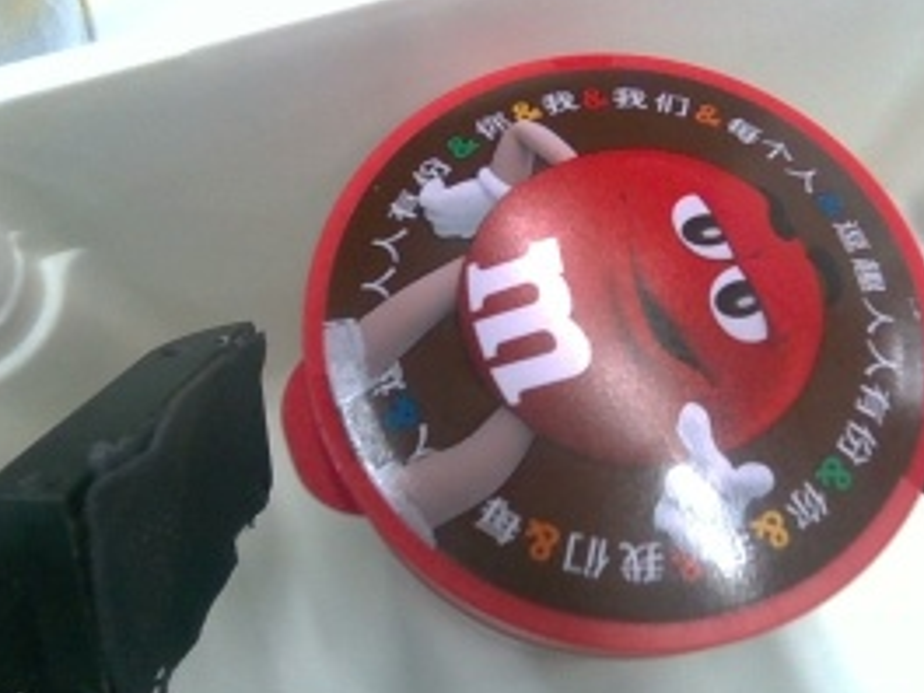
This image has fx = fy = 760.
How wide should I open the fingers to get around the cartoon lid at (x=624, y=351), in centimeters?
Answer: 6.2
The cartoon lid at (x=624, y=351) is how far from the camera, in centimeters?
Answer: 7.1
